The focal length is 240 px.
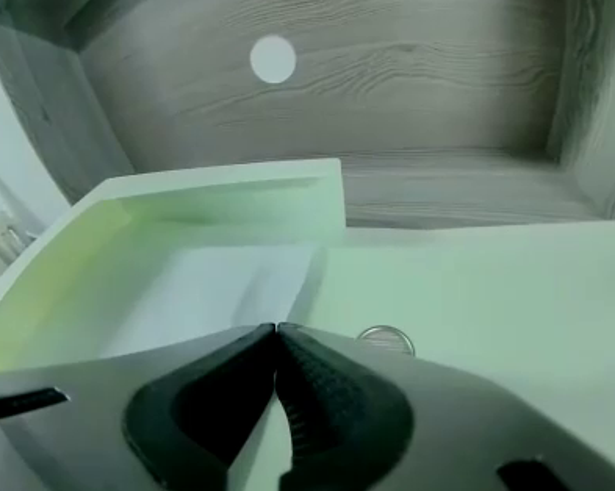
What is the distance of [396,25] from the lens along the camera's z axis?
156 mm

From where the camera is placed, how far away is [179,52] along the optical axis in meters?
0.19

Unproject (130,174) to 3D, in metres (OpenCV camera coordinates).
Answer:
(-0.322, -0.121, 0.347)

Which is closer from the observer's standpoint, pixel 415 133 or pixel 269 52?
pixel 269 52

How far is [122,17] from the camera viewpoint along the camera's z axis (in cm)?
15.5

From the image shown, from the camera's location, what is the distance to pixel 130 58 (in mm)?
199

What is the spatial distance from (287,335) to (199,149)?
0.30m

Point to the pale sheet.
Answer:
(194,283)

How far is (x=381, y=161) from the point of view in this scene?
0.839ft

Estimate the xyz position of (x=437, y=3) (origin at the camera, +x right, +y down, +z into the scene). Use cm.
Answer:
(12.6, -20.6, 13.3)

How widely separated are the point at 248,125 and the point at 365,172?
15.5 centimetres

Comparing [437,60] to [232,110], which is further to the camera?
[232,110]

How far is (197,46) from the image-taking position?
0.19m

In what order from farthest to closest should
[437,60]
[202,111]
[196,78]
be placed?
[202,111]
[196,78]
[437,60]

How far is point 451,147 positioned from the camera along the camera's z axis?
0.783 ft

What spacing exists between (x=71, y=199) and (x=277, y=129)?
32.8 cm

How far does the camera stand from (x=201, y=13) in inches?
6.29

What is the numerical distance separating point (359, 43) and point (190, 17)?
187mm

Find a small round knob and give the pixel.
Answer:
[385, 343]
